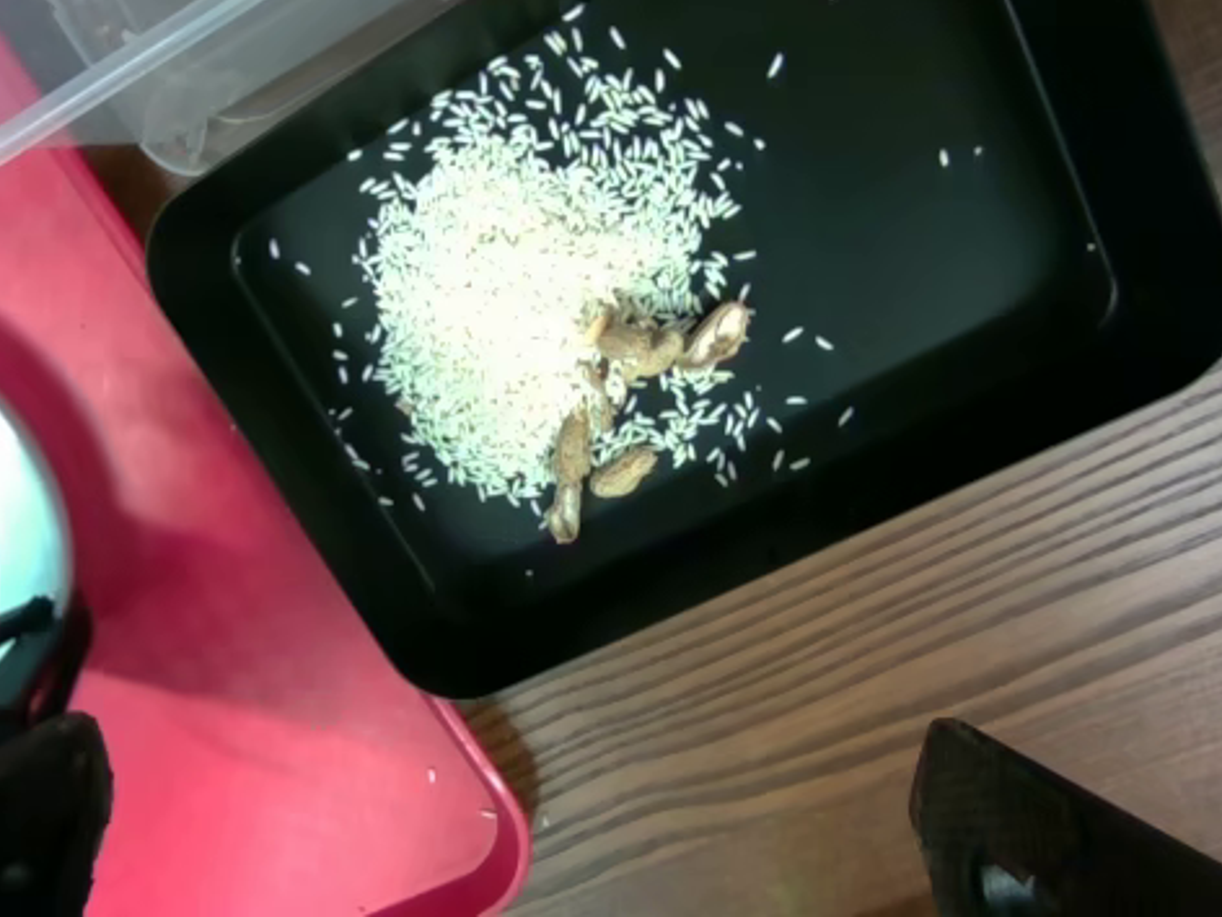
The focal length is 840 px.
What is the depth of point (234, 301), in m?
0.287
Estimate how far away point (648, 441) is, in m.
0.290
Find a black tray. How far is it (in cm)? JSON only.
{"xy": [1016, 281], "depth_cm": 26.1}
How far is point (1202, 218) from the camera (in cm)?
21.8
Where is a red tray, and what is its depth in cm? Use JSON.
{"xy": [314, 801], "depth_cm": 35.6}
